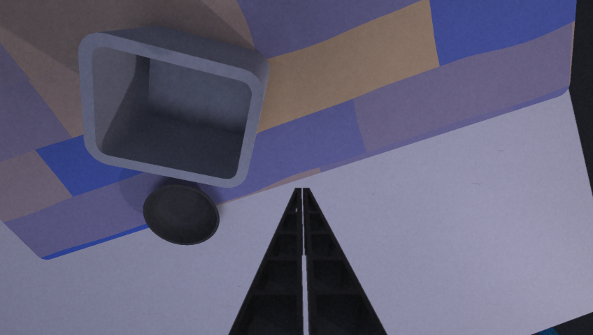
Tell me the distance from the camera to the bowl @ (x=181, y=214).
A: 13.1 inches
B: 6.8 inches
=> A: 13.1 inches
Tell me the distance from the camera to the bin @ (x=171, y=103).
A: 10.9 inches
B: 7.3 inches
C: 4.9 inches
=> A: 10.9 inches
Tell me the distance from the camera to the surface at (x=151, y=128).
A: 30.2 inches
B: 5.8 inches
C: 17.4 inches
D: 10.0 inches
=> D: 10.0 inches
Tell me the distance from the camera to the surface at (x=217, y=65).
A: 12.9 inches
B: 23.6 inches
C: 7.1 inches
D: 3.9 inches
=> C: 7.1 inches
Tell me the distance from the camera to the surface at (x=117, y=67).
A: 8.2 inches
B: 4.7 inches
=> A: 8.2 inches
